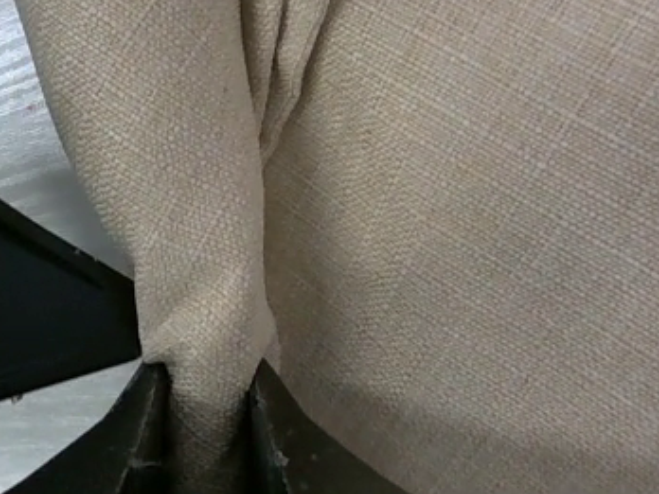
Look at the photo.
Q: How far away does the napkin at (525, 201) sit from the point where this was shot? I need it in centimeters.
A: 12.5 centimeters.
Q: I'd like the distance from the camera to the point at (438, 14). I need it in centimeters.
A: 12.6 centimeters.
Q: need distance the point at (642, 123) to the napkin at (525, 201)
I need it in centimeters.
A: 2.0 centimeters.
Q: The point at (302, 169) or the point at (642, 123): which one is farther away from the camera?
A: The point at (302, 169).
Q: Give me the range from the camera to the point at (250, 201). I need it in centimeters.
A: 13.0 centimeters.
